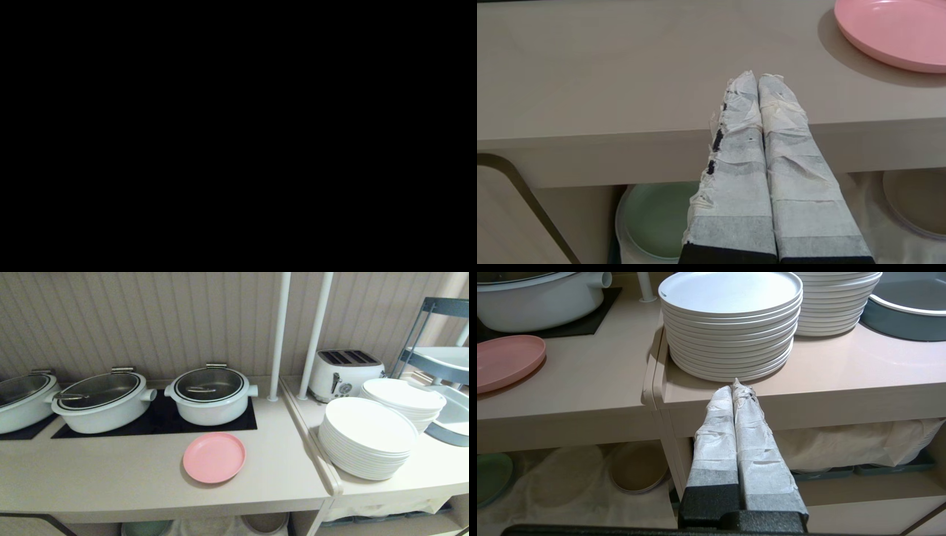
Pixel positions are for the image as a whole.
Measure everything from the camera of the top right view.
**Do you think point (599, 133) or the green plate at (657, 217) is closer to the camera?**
point (599, 133)

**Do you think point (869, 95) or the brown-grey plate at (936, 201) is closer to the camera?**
point (869, 95)

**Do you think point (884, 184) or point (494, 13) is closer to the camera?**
point (494, 13)

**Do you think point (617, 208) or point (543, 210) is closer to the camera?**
point (543, 210)

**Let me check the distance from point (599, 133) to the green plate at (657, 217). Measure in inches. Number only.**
17.3

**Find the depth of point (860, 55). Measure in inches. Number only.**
16.8

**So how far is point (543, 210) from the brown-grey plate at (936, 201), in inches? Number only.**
28.4

